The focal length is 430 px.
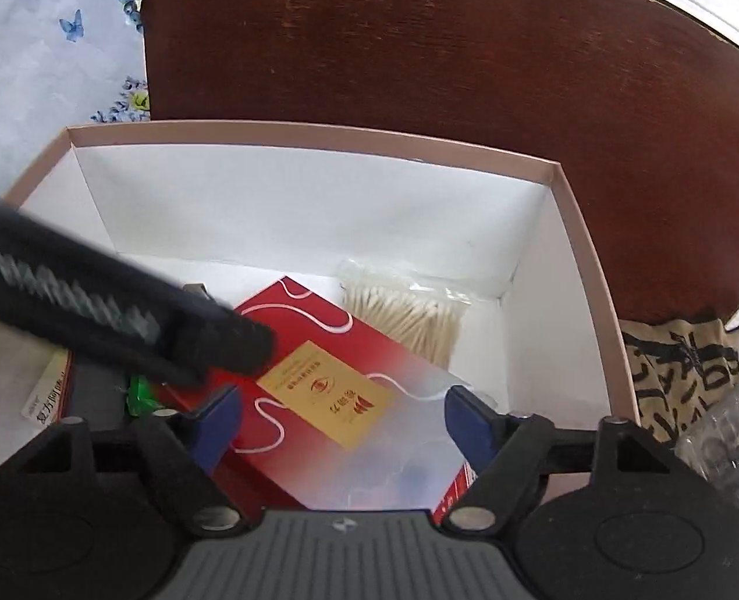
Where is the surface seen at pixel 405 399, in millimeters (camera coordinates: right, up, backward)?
(16, -44, -191)

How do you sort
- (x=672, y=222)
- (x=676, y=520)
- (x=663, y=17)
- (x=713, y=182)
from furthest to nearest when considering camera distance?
1. (x=672, y=222)
2. (x=713, y=182)
3. (x=663, y=17)
4. (x=676, y=520)

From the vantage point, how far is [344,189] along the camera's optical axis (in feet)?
0.792

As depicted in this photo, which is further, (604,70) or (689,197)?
(689,197)

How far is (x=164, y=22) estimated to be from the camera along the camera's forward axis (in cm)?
17.2

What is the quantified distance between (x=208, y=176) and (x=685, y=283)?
1.181 feet

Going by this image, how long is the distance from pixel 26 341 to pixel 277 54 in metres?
0.220

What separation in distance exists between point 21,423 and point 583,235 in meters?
0.327

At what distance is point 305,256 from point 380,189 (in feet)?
0.245

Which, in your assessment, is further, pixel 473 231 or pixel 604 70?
pixel 473 231

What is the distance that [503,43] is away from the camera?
179mm

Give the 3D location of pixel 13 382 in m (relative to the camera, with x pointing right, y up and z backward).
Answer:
(-0.207, -0.051, -0.187)

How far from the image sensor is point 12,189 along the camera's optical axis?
0.566 feet

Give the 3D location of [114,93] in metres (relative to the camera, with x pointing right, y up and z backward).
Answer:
(-0.146, 0.119, -0.198)

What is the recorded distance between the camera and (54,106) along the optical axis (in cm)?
20.0

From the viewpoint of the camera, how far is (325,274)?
297mm

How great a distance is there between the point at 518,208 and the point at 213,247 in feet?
0.656

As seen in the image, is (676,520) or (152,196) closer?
(676,520)

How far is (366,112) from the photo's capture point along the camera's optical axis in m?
0.214

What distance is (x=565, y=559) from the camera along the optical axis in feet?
0.150

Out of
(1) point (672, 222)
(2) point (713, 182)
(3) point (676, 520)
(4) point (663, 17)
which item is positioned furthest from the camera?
(1) point (672, 222)

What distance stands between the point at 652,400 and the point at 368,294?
0.727 ft

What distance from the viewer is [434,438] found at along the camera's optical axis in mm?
176
